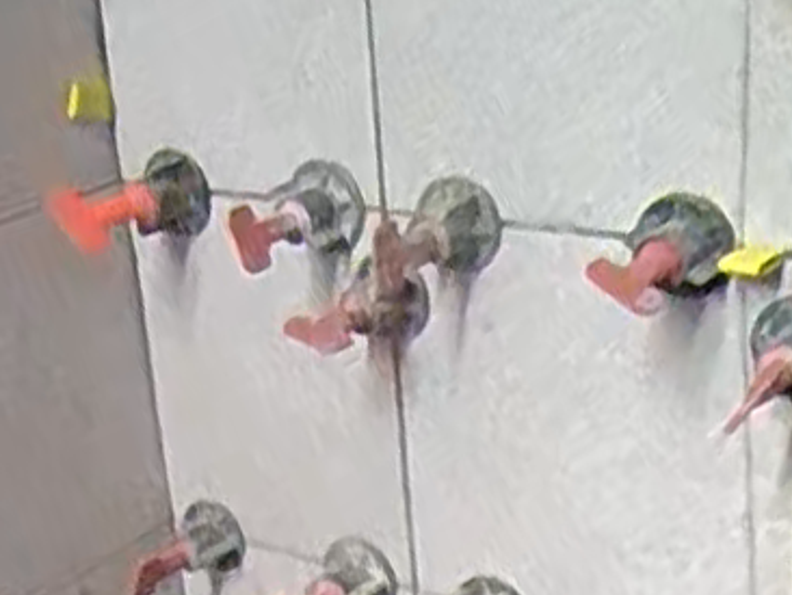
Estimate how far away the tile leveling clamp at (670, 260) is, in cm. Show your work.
Opposite edges: (621, 305), (720, 207)
Real span ≈ 4.0 cm
Span in the image = √((720 − 621)² + (305 − 207)²) = 139 px
Focal length ≈ 1370 px
Distance = focal length × real span ÷ span in the image = 1370 × 4.0 ÷ 139 = 39.4 cm
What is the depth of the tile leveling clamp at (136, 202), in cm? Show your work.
Opposite edges: (60, 229), (204, 173)
Real span ≈ 5.7 cm
Span in the image = √((204 − 60)² + (229 − 173)²) = 155 px
Distance = focal length × real span ÷ span in the image = 1370 × 5.7 ÷ 155 = 50.4 cm
